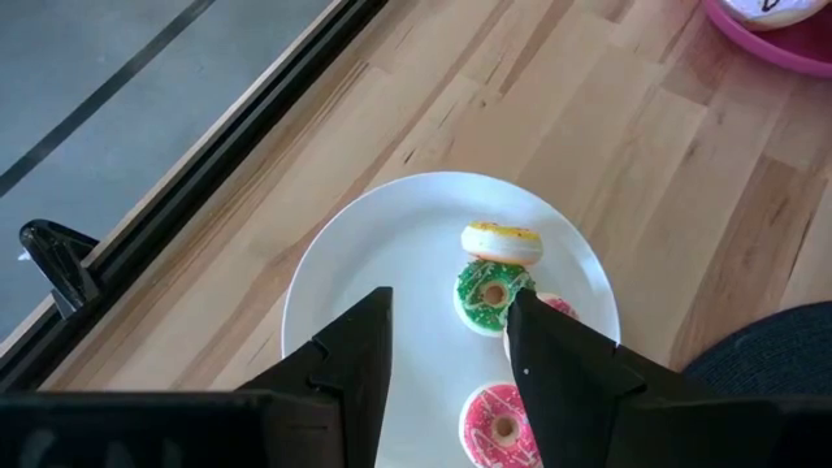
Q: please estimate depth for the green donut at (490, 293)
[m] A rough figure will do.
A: 0.27 meters from the camera.
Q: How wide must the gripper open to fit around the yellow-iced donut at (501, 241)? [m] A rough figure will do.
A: 0.02 meters wide.
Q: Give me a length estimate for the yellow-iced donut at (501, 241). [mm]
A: Estimated 52 millimeters.
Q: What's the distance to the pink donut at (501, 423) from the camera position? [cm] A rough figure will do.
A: Looks like 24 centimeters.
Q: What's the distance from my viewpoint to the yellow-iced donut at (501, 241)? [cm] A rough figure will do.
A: 26 centimeters from the camera.
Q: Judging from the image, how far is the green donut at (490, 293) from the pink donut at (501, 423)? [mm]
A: approx 76 millimeters
